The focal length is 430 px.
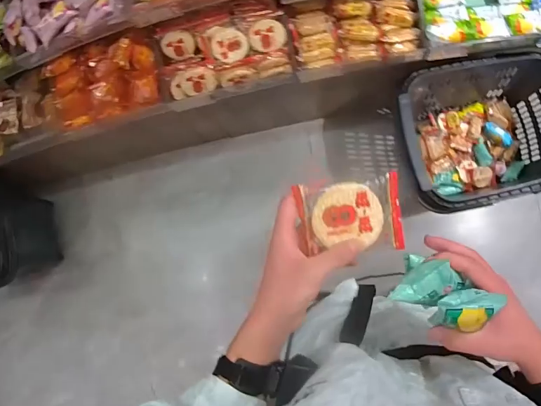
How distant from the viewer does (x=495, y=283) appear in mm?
398

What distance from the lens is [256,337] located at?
1.406 ft

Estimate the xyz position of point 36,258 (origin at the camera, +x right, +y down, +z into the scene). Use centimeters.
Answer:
(-101.5, 24.3, 165.7)

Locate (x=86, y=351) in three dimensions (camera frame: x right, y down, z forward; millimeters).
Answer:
(-813, 635, 1681)

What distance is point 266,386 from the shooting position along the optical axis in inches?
17.18

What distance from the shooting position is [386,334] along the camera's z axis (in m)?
0.540

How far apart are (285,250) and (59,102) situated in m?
0.779

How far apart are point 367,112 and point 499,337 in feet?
4.006

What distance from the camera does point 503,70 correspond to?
1.121 m

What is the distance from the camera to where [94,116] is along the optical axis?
0.966 metres

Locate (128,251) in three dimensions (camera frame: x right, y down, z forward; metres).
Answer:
(-0.567, 0.193, 1.644)

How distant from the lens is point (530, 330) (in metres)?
0.375

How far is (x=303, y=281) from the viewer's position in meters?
0.426

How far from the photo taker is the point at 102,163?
1595 mm
